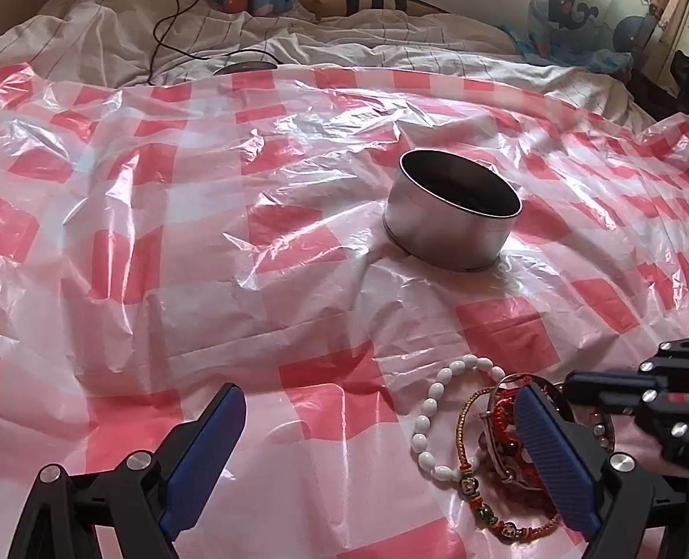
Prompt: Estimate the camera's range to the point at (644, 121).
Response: Approx. 648 millimeters.

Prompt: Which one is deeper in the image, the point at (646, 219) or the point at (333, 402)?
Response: The point at (646, 219).

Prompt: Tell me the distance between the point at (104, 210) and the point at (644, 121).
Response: Approx. 1140 millimeters.

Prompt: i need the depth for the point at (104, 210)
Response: Approx. 211 millimeters.

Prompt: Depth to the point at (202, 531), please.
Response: Approx. 110 millimeters.

